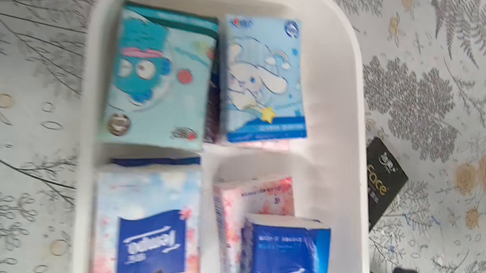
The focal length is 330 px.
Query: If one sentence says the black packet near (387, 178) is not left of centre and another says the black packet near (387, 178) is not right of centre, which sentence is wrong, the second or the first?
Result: The second.
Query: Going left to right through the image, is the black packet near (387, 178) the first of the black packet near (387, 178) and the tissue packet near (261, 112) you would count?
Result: No.
